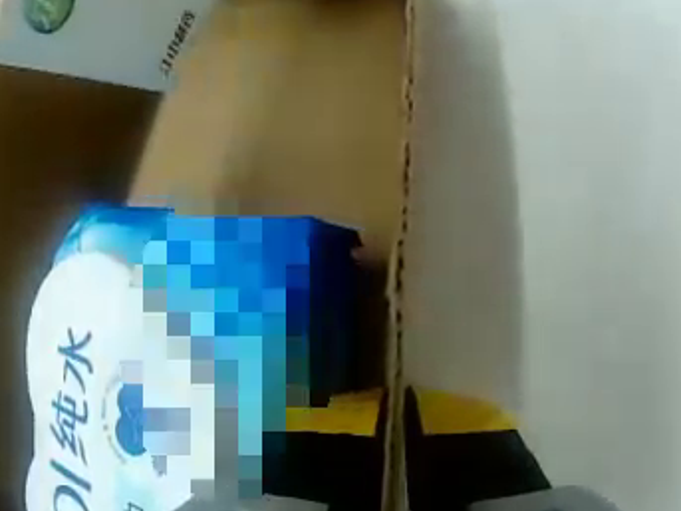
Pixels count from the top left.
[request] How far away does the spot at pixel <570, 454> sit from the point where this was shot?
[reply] around 11.0 cm
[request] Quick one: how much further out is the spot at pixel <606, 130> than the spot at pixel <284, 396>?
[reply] around 4.5 cm
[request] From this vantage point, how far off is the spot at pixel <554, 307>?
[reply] around 12.5 cm
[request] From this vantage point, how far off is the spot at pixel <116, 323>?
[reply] around 8.9 cm
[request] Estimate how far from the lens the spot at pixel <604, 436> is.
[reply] around 10.8 cm
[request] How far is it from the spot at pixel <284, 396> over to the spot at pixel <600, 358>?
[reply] around 10.0 cm
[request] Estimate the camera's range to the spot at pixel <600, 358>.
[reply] around 11.6 cm
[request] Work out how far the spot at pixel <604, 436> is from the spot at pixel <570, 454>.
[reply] around 1.3 cm
